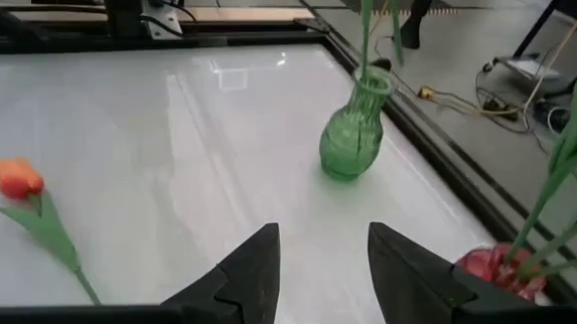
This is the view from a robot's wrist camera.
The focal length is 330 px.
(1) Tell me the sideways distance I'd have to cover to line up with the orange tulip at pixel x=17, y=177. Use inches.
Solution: 10.9 in to the left.
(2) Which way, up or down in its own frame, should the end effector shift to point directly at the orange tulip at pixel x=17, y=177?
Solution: Down.
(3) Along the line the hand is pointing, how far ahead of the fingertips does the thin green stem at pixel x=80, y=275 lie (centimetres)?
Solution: About 14.6 cm.
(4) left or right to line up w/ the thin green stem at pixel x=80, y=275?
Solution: Left.
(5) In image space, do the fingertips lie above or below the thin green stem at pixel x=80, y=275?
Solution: Above.
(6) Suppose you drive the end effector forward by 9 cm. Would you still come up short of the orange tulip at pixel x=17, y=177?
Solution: Yep.
